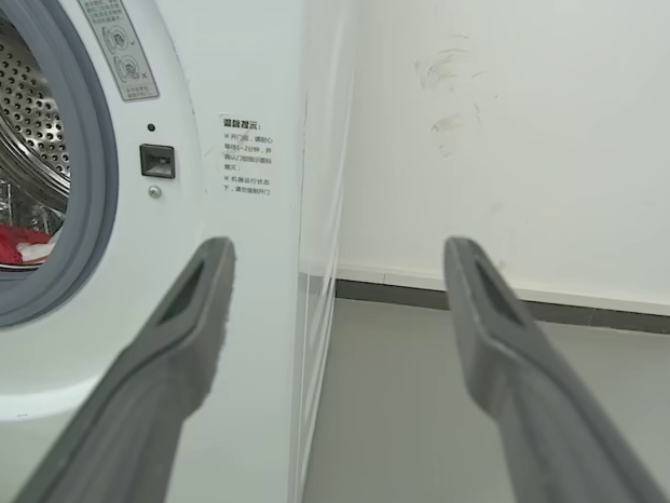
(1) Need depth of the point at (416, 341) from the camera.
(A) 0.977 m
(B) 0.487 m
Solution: A
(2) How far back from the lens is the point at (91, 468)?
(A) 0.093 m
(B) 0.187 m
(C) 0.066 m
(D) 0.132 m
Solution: C
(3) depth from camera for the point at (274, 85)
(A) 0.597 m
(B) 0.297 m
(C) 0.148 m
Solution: B
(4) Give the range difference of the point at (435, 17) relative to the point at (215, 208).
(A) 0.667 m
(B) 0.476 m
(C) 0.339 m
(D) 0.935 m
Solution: B
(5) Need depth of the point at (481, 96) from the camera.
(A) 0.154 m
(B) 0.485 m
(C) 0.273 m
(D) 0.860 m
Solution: D
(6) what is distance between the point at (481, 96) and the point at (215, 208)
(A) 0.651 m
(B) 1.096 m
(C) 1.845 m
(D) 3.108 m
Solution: A
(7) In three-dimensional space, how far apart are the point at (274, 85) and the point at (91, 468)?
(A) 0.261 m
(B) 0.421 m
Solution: A
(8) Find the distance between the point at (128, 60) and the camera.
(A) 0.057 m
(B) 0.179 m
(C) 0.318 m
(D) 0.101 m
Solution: C
